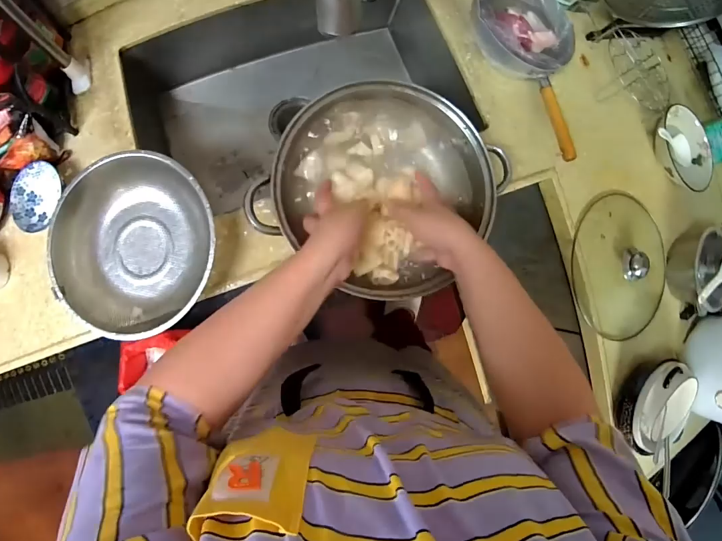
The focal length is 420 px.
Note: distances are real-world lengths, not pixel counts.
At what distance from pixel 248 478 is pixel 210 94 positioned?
2.541 feet

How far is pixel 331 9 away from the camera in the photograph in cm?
39.1

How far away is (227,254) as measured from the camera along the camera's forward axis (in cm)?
58.4

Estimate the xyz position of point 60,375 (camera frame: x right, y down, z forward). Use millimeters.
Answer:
(-1154, 424, 1254)

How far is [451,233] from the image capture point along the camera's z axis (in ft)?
1.51

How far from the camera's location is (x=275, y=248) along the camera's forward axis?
1.925 feet

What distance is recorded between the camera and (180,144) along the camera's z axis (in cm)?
78.3

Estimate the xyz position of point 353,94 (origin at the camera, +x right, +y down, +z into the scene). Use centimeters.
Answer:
(-0.9, -24.4, 53.9)

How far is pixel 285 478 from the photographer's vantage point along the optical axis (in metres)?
0.24

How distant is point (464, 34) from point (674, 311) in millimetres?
728

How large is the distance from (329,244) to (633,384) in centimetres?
62.0

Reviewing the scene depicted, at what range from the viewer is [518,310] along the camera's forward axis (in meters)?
0.39

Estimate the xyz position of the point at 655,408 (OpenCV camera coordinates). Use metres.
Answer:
(0.536, 0.255, 0.580)

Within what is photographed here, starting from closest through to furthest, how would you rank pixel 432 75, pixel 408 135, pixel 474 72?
pixel 408 135 → pixel 474 72 → pixel 432 75

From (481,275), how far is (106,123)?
601 mm

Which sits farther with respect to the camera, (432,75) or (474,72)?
(432,75)

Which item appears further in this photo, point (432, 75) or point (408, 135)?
point (432, 75)

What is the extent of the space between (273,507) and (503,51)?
67.8 centimetres

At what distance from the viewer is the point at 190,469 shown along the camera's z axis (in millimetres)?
260

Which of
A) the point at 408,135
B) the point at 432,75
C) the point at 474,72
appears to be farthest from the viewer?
the point at 432,75

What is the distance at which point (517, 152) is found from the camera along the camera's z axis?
2.137 feet

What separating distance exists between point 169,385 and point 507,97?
66.3cm
